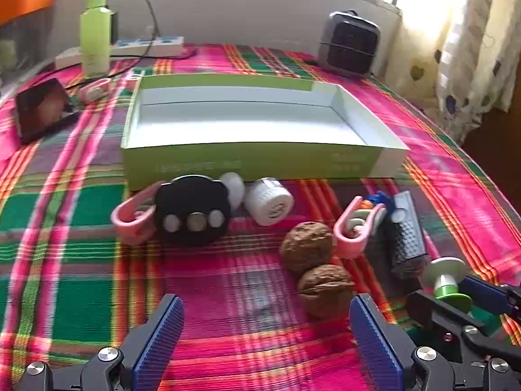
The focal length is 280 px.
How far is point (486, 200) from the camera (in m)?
0.278
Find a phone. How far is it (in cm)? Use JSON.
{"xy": [43, 108], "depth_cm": 22.1}
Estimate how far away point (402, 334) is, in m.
0.081
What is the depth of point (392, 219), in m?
0.183
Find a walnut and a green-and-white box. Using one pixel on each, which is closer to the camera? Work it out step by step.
Walnut: at (307, 245), depth ~ 14.3 cm
Green-and-white box: at (213, 124), depth ~ 25.0 cm
Depths: 14.3 < 25.0
Closer to the camera: walnut
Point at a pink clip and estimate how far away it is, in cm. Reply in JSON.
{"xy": [350, 247], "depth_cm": 16.2}
